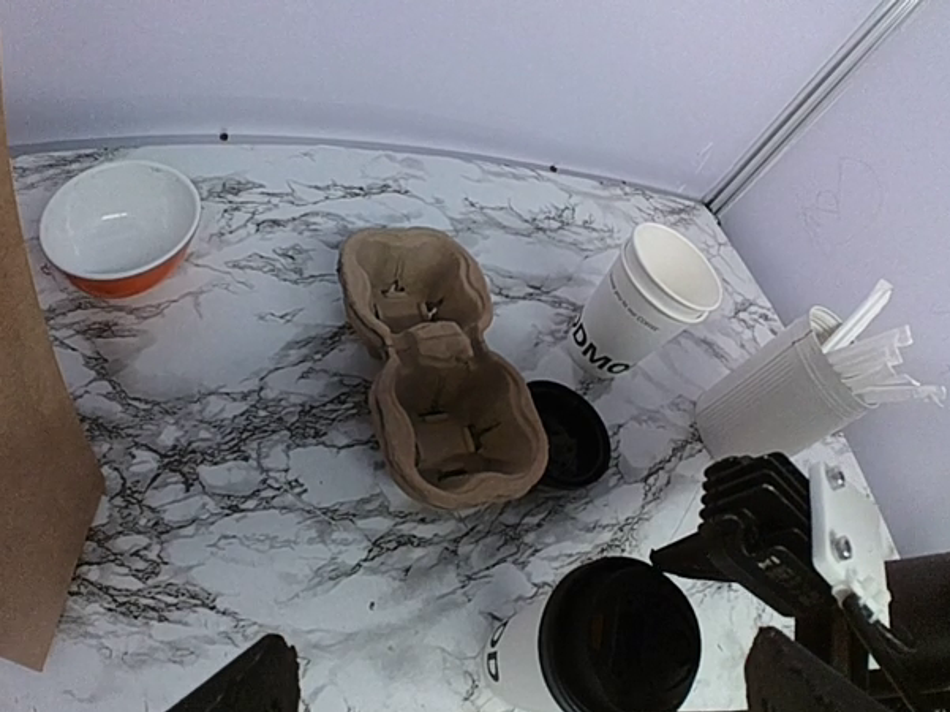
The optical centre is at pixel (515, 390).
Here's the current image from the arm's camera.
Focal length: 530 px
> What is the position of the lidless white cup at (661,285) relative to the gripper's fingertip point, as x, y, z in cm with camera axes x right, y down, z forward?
(10.4, -12.8, 27.5)
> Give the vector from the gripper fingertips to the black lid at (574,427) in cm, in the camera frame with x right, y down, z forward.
(4.6, -2.3, 33.1)
